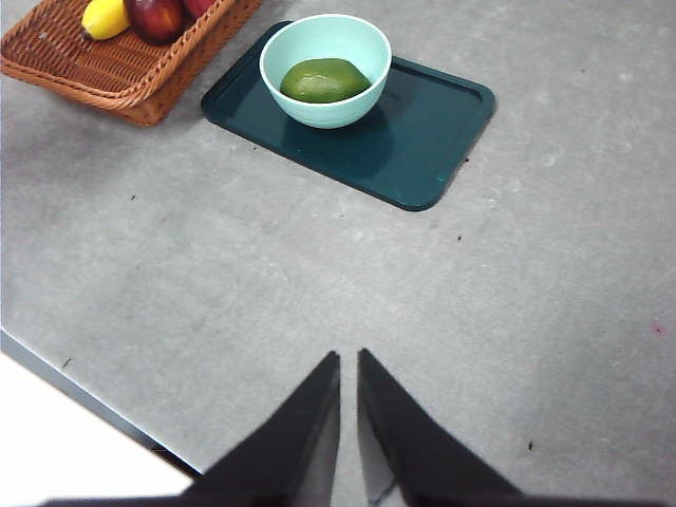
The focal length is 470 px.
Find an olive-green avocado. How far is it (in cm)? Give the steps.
Pixel: (324, 79)
Edge pixels: (282, 80), (369, 80)
Size in pixels = 369 - 282 = 87 px
Actual size ≈ 8.0 cm
Distance = focal length × actual size / size in pixels = 470 × 8.0 / 87 = 43.2 cm
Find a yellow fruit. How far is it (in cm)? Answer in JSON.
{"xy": [104, 17], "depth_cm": 51.8}
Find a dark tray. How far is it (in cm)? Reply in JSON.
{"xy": [423, 138], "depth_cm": 46.0}
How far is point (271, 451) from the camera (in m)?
0.076
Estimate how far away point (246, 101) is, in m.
0.499
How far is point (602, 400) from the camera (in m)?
0.338
